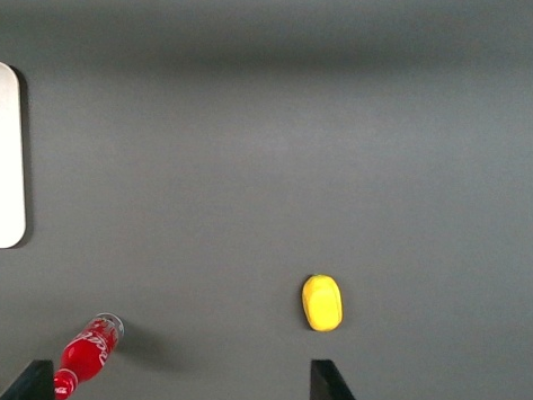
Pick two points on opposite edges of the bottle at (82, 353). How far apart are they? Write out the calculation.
Physical size ≈ 5.1 cm
Opposite edges: (70, 342), (100, 370)
Size in pixels = √((100 − 70)² + (370 − 342)²) = 41 px
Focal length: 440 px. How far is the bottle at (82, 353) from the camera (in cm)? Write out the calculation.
Distance = focal length × physical size / size in pixels = 440 × 5.1 / 41 = 54.7 cm
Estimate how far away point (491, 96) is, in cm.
60.0
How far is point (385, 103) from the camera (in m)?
0.60
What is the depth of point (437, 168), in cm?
61.2
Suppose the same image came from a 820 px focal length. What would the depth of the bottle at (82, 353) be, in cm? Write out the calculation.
Distance = focal length × physical size / size in pixels = 820 × 5.1 / 41 = 102.0 cm
